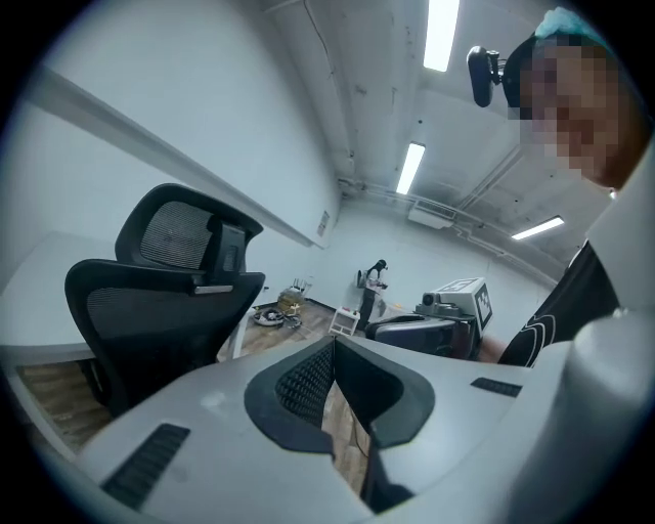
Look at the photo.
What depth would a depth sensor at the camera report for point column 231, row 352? 66 cm
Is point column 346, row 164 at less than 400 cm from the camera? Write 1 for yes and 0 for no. 1
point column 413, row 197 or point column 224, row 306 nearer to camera Point column 224, row 306
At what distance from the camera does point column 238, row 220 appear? 30 cm
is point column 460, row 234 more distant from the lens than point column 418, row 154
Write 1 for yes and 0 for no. 1
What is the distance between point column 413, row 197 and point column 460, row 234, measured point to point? 147 cm
